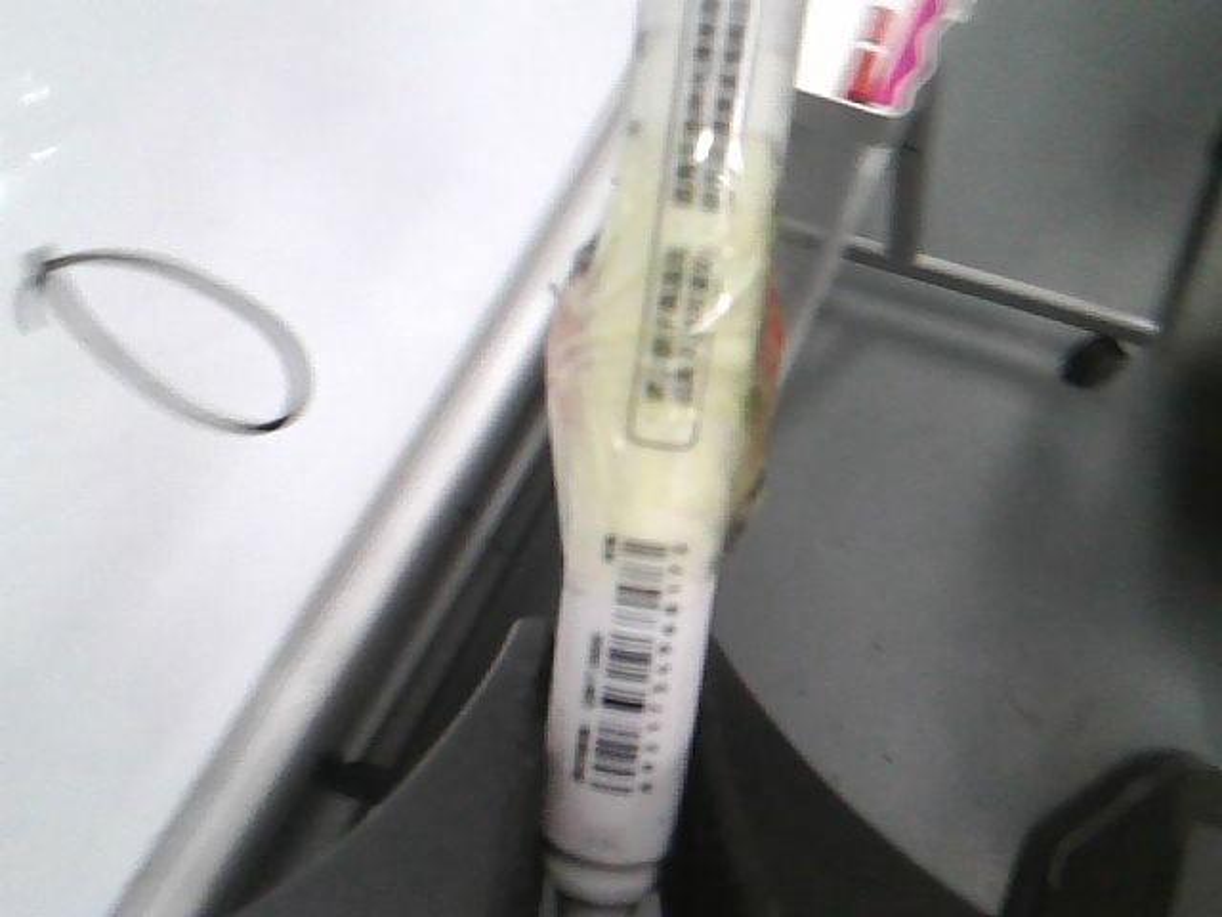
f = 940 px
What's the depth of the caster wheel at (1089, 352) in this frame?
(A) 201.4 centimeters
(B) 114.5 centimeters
(B) 114.5 centimeters
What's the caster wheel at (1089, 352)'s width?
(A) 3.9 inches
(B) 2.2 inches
(B) 2.2 inches
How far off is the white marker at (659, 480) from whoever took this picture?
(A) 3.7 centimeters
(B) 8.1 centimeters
(B) 8.1 centimeters
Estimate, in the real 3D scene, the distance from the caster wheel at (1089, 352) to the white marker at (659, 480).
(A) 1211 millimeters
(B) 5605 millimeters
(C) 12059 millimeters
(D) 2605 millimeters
(A) 1211 millimeters
